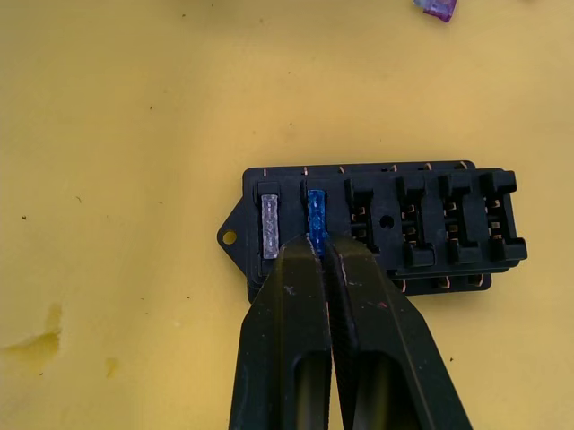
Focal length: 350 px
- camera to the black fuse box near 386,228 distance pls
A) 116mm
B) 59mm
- A) 116mm
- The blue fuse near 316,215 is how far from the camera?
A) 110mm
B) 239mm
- A) 110mm
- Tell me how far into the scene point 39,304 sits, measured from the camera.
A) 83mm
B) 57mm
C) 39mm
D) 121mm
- D) 121mm
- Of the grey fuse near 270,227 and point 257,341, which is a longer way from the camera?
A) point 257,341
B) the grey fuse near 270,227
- B) the grey fuse near 270,227
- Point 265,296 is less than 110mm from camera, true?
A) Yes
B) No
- A) Yes
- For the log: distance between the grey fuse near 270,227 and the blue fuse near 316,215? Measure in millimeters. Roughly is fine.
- 15mm
